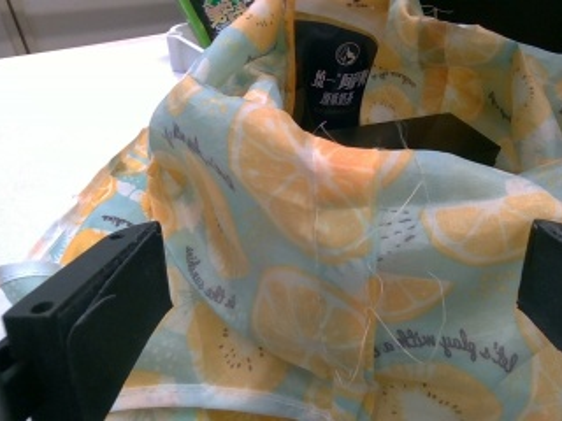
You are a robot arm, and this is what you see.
The z-distance from the camera to point 324,41 is 19.3 cm.
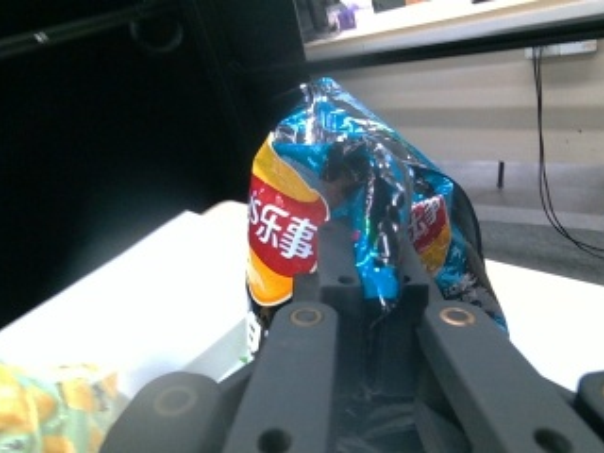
The z-distance from the camera to point 216,363 is 34.8 cm.
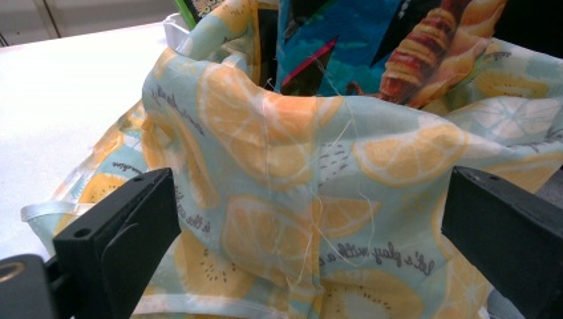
The z-distance from the camera to point 222,241 is 11.1 cm.
